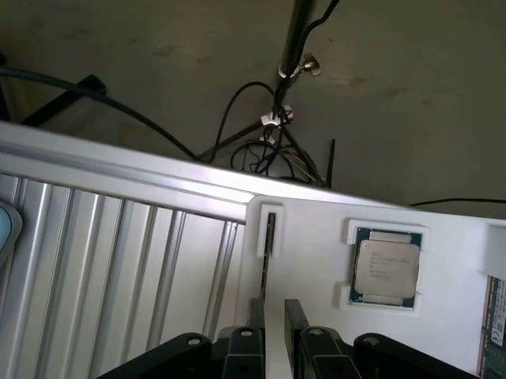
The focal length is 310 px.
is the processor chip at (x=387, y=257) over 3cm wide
Yep
